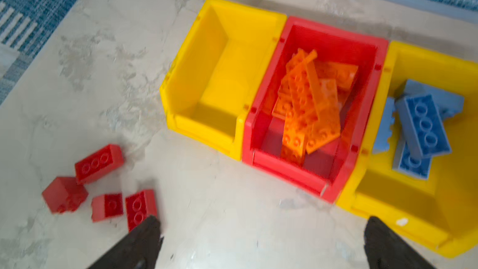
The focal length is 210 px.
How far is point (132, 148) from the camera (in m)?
0.338
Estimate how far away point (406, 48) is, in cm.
22.4
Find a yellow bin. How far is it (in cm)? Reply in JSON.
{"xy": [446, 211], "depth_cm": 22.4}
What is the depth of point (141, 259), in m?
0.081
